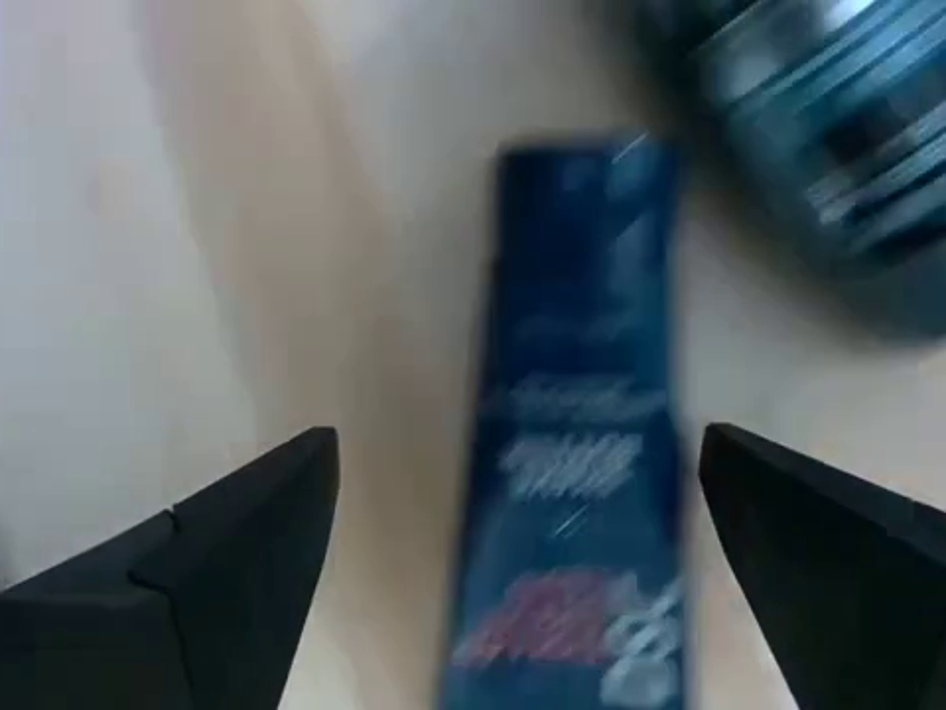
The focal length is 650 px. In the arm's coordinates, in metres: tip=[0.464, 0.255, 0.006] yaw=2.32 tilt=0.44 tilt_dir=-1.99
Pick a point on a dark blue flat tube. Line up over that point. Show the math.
Dark blue flat tube: pixel (576, 533)
Spot straight below the gripper: (536, 461)
Gap right in the picture ≈ 0.007 m
Gap up in the picture ≈ -0.010 m
Picture right, in the arm's axes = (cos(yaw), sin(yaw)) = (cos(2.32), sin(2.32)) = (-0.681, 0.732)
Picture up, in the arm's axes = (-sin(yaw), cos(yaw)) = (-0.732, -0.681)
Move = gap right × picture right + gap up × picture up = 0.007 × (-0.681, 0.732) + (-0.010) × (-0.732, -0.681) = (0.003, 0.012) m
Target = tip + move = (0.464, 0.255) + (0.003, 0.012) = (0.467, 0.267) m
Length of the move = √(0.003² + 0.012²) = 0.012 m
Lined up already (within 0.02 m)? 0.012 < 0.02, so yes
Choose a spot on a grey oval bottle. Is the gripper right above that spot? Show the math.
Grey oval bottle: pixel (874, 158)
Spot straight below the gripper: (536, 461)
Gap right in the picture ≈ 0.047 m
Gap up in the picture ≈ 0.043 m
Picture right, in the arm's axes = (cos(yaw), sin(yaw)) = (cos(2.32), sin(2.32)) = (-0.681, 0.732)
Picture up, in the arm's axes = (-sin(yaw), cos(yaw)) = (-0.732, -0.681)
Move = gap right × picture right + gap up × picture up = 0.047 × (-0.681, 0.732) + 0.043 × (-0.732, -0.681) = (-0.063, 0.005) m
Target = tip + move = (0.464, 0.255) + (-0.063, 0.005) = (0.401, 0.260) m
Length of the move = √((-0.063)² + 0.005²) = 0.063 m
Lined up (within 0.02 m)? 0.063 ≥ 0.02, so no
